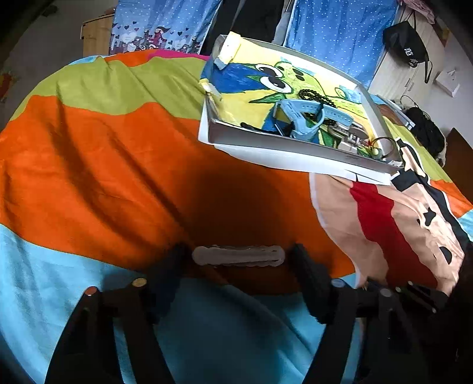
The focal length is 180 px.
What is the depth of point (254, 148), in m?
0.185
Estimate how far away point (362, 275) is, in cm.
12.9
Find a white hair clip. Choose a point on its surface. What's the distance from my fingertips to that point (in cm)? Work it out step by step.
Where the fingertips would meet: at (237, 246), depth ≈ 13.1 cm
White hair clip: at (238, 255), depth ≈ 10.7 cm
Forward = object depth - fingertip depth = 10.7 - 13.1 = -2.4 cm
Right of the fingertips ≈ 0.1 cm
Down from the fingertips ≈ -0.1 cm
Total distance = sqrt(forward^2 + right^2 + down^2) = sqrt((-2.4)^2 + 0.1^2 + (-0.1)^2) = 2.4 cm
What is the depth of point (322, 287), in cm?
7.1
